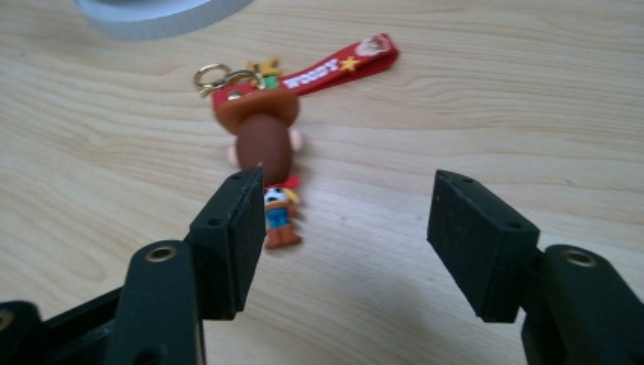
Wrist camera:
The keychain at 263,143 — depth?
14.4 cm.
Depth reading at the spot at pixel 363,52?
18.6 cm.
Tell me the distance from the viewpoint to the spot at pixel 591,117.
16.2 cm.
Depth-wise, how much farther is the spot at pixel 565,139 than the spot at pixel 459,260?
7.0 cm.
